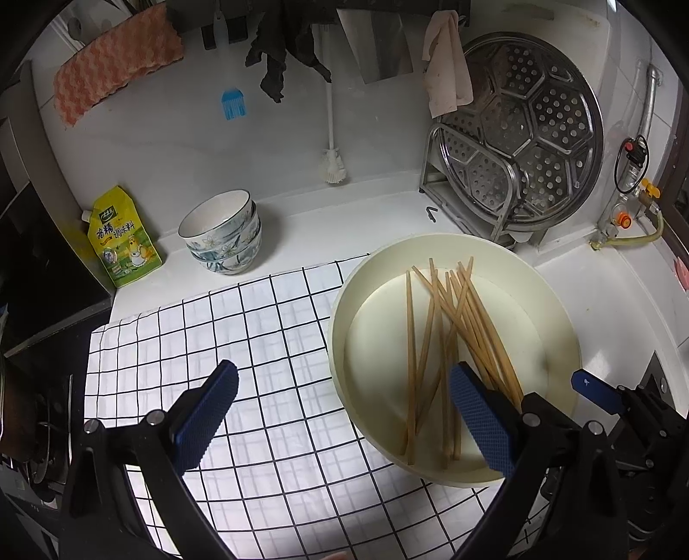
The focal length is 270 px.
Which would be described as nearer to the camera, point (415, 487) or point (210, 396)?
point (210, 396)

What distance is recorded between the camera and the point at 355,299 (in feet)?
0.981

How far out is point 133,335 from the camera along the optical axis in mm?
313

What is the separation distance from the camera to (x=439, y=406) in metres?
0.243

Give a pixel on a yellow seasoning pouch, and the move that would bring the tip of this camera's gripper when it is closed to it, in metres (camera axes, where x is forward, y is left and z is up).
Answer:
[123, 239], offset (0.219, 0.402, 0.124)

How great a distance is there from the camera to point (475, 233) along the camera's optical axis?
0.406 m

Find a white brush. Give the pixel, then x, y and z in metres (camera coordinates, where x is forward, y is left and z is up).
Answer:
(332, 164), at (0.418, 0.020, 0.214)

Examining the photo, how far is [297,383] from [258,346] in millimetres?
71

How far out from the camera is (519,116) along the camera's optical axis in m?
0.244

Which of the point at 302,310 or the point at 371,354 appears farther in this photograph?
the point at 302,310

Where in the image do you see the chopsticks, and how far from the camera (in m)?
(452, 336), 0.292 m

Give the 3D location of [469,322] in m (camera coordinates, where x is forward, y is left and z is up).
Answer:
(0.299, -0.155, -0.041)

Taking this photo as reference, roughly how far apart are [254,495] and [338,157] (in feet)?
1.644

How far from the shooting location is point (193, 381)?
0.940 feet

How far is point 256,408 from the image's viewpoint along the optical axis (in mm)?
269

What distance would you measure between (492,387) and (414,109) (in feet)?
1.513

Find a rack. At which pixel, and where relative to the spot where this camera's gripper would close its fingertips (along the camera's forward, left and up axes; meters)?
[514, 188], offset (0.159, -0.236, 0.174)

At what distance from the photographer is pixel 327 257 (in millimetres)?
412

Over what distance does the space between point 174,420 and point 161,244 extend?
47.6cm

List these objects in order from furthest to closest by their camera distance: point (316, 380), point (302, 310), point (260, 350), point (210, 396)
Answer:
point (302, 310), point (260, 350), point (316, 380), point (210, 396)

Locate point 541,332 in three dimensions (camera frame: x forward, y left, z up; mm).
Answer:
(279, -266, -59)
